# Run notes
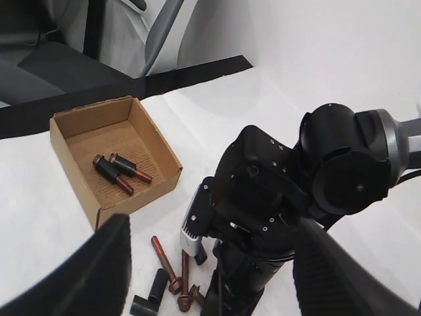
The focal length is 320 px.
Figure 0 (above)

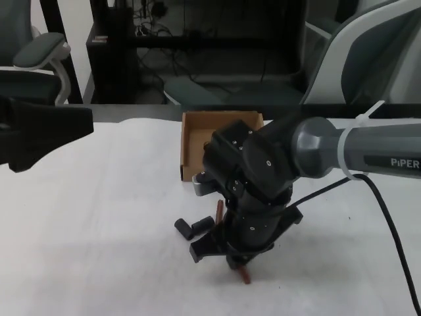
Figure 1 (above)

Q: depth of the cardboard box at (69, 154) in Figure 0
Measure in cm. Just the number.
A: 40.9
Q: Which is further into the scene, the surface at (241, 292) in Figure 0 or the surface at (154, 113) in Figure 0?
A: surface at (154, 113) in Figure 0
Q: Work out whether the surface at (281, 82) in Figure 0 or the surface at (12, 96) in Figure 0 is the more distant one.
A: surface at (281, 82) in Figure 0
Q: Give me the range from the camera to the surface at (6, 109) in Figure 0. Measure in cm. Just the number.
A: 47.0
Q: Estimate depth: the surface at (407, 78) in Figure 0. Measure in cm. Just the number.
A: 51.5
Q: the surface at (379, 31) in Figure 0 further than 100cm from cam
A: Nope
